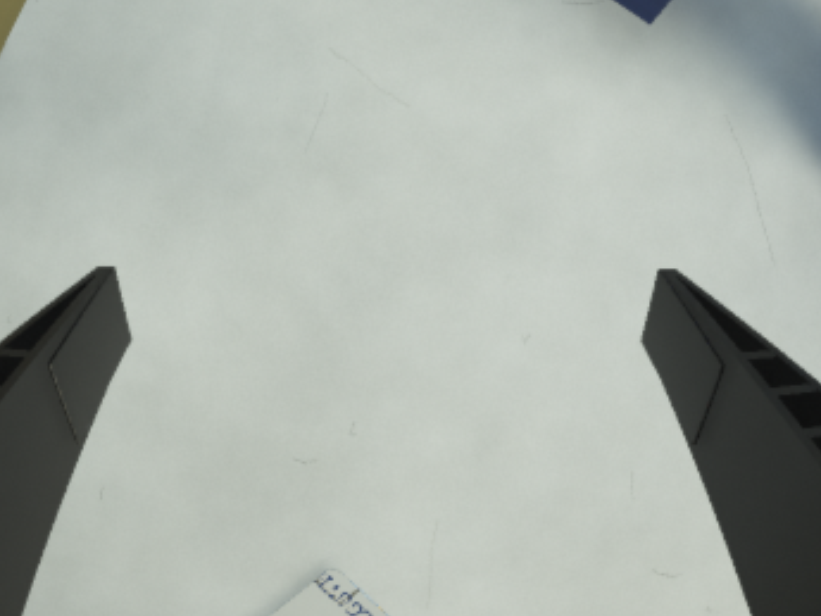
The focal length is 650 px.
Is the surface at 524,231 to your left, gripper-wise? (Y/N) N
In gripper-forward terms, how far away is the surface at 524,231 from the tips? I need it in centimetres. Leave out the unit. 6.4
